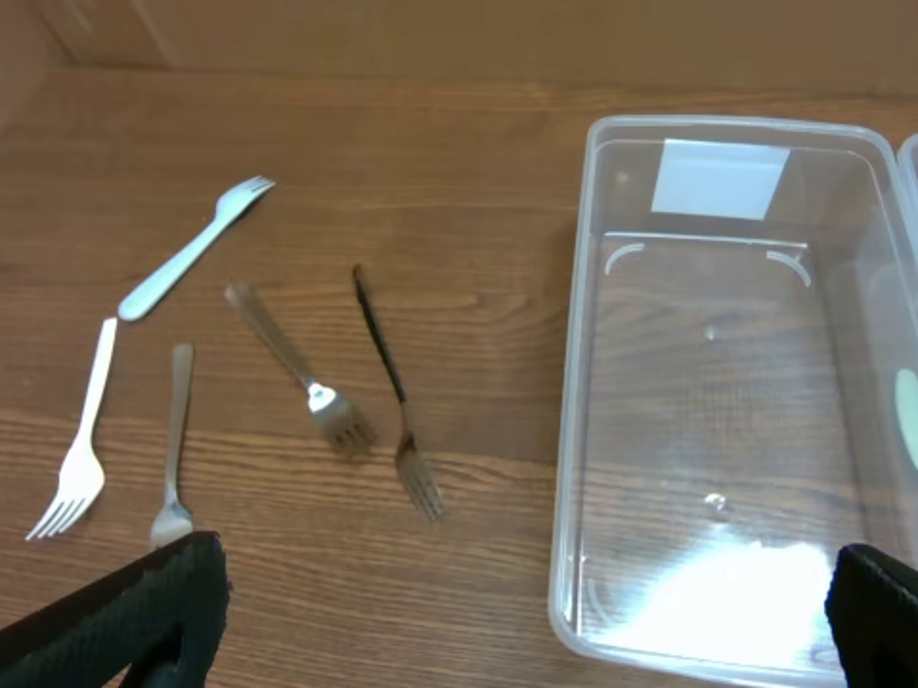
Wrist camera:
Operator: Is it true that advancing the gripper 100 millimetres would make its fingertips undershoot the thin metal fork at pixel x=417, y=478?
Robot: yes
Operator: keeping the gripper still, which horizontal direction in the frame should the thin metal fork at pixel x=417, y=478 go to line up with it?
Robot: right
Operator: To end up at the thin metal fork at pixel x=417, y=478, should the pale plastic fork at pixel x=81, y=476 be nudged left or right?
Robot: right
